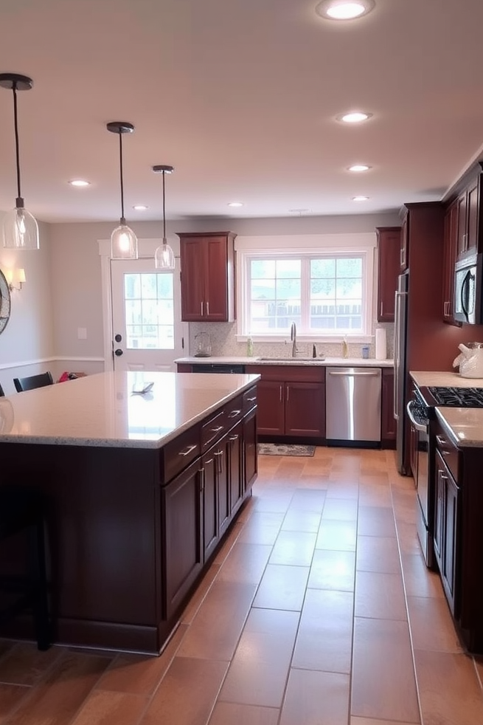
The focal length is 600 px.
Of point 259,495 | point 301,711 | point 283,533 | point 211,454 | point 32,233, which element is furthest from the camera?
point 259,495

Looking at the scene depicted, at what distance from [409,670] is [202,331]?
4.90 m

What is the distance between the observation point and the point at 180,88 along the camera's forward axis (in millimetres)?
2681

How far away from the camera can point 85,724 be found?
79.3 inches

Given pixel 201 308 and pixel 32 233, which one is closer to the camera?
pixel 32 233

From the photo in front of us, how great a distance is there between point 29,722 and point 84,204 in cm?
464

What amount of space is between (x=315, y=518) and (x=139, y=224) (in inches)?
167

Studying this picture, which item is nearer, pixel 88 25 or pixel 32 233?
pixel 88 25

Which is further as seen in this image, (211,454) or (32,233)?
(211,454)

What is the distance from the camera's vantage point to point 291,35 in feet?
7.11

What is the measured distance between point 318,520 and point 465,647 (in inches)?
63.3

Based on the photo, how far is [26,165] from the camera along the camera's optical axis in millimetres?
4100

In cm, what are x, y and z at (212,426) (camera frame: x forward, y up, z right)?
(319, -34, -15)

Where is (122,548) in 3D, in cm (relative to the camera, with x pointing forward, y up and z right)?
(244, -76, -49)

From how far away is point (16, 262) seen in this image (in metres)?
6.34

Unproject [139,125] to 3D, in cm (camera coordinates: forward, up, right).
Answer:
(322, 125, -54)

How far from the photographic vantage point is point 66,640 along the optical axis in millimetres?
2517

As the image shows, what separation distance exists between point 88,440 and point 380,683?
144 cm

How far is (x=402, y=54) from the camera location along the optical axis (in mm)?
2310

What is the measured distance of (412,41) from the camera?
2202mm

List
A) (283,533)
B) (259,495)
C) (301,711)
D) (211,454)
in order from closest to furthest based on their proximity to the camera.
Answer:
(301,711), (211,454), (283,533), (259,495)

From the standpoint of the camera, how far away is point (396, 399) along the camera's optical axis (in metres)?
5.07

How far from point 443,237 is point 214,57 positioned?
9.84 ft
